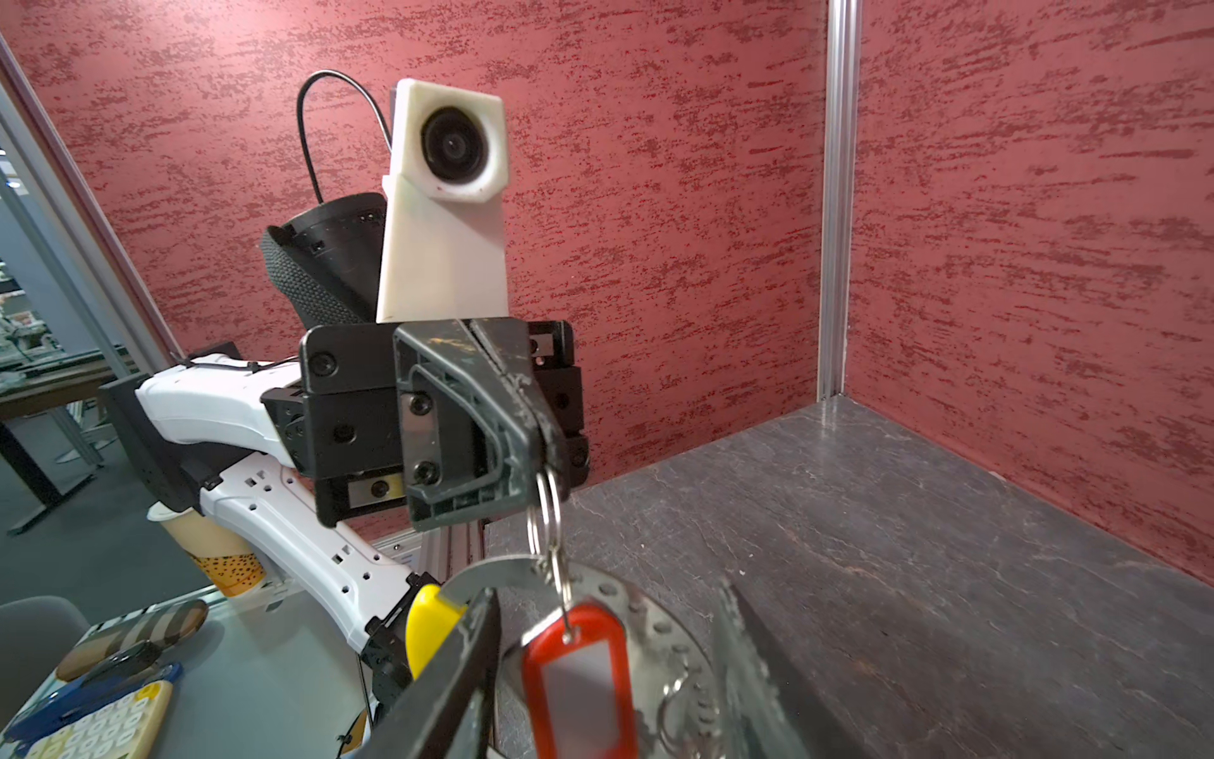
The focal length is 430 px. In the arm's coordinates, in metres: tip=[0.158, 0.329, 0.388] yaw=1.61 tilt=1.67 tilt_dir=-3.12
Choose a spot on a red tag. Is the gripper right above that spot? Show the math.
Red tag: at (577, 684)
Where the gripper would land: (594, 612)
Offset right in the image ≈ -0.004 m
Offset up in the image ≈ -0.015 m
Image right, in the arm's axes = (cos(yaw), sin(yaw)) = (cos(1.61), sin(1.61)) = (-0.039, 0.999)
Image up, in the arm's axes = (-sin(yaw), cos(yaw)) = (-0.999, -0.039)
Move = offset right × image right + offset up × image up = -0.004 × (-0.039, 0.999) + (-0.015) × (-0.999, -0.039) = (0.015, -0.003) m
Goal = tip + move = (0.158, 0.329) + (0.015, -0.003) = (0.173, 0.326) m
Length of the move = √(0.015² + (-0.003)²) = 0.015 m
Lined up (within 0.02 m)? 0.015 < 0.02, so yes
